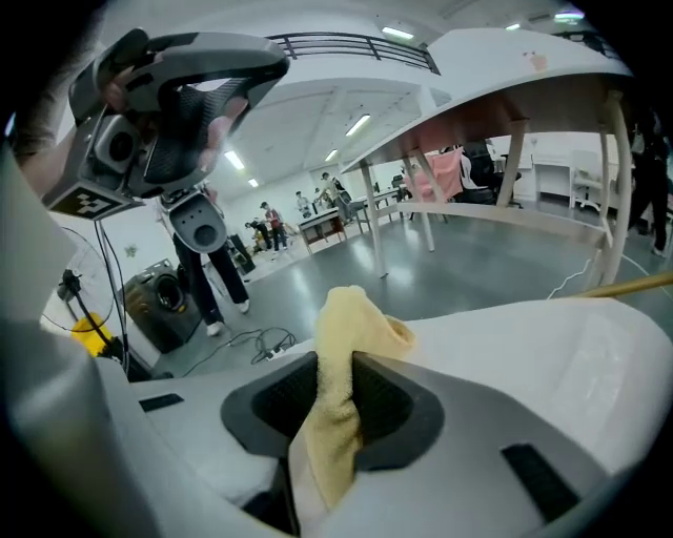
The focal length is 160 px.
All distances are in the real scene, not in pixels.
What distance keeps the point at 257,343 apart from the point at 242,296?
0.66 meters

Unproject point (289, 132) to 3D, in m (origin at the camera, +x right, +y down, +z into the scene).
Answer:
(-1.037, -3.025, 2.690)

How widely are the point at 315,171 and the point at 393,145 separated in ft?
19.50

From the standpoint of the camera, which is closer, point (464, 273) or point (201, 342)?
point (464, 273)

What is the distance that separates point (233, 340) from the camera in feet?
3.16

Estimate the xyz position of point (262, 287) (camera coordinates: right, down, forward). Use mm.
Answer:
(-861, 189, 1696)

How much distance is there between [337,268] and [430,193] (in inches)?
54.31

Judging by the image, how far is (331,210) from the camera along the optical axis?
2.02 metres

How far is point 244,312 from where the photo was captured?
51.47 inches

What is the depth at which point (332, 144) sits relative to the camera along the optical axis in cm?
400.3

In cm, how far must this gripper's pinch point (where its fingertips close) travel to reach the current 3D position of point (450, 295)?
83.3

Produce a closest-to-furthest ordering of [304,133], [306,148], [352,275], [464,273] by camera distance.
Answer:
[464,273] < [352,275] < [304,133] < [306,148]

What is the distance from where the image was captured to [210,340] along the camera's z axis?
1047 mm

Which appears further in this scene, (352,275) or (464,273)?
(352,275)

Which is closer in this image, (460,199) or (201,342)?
(201,342)

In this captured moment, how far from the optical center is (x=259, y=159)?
10.710 feet

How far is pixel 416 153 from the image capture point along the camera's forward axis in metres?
0.59

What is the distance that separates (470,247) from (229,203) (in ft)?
21.39

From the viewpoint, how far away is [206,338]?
42.83 inches

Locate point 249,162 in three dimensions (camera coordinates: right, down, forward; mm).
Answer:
(-2216, -2762, 3200)

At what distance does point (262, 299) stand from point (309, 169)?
219.62 inches

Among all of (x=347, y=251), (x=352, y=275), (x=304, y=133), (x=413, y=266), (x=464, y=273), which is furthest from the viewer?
(x=304, y=133)

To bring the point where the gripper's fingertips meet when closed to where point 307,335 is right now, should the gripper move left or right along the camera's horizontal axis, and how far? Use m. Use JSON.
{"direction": "left", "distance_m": 0.157}

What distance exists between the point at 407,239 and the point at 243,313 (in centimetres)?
174.9

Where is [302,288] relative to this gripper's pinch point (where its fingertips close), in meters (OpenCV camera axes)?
(-0.299, 0.100, 1.242)

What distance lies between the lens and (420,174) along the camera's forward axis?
1778 mm

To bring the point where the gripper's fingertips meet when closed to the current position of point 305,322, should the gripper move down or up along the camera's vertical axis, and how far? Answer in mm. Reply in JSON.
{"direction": "down", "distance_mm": 264}
